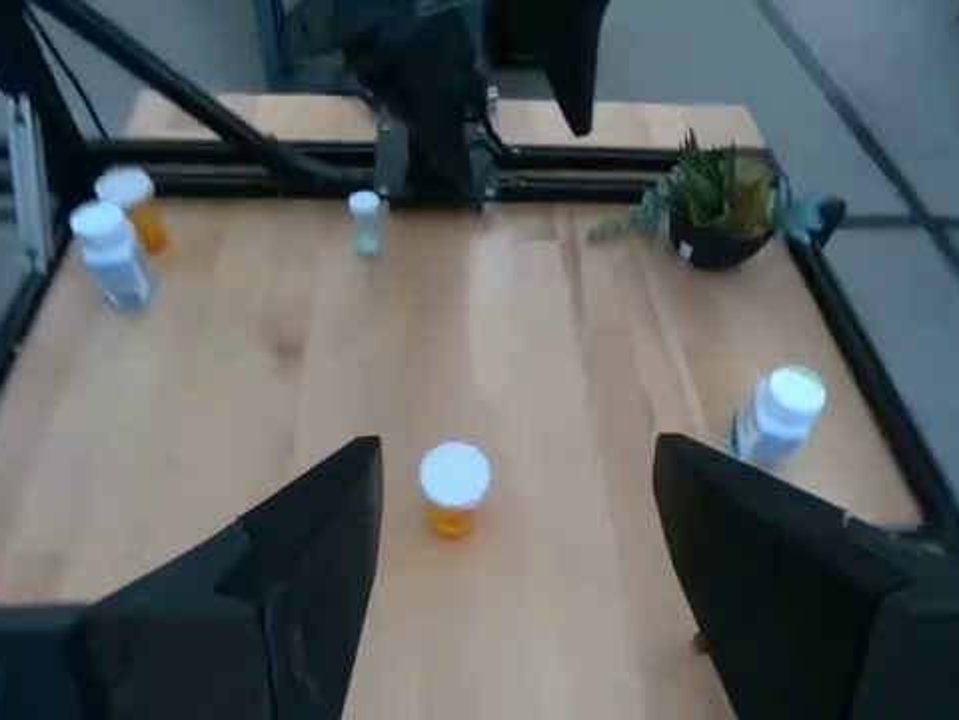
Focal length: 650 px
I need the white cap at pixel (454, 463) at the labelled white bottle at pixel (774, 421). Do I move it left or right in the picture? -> right
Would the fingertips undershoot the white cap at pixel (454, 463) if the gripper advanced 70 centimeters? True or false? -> false
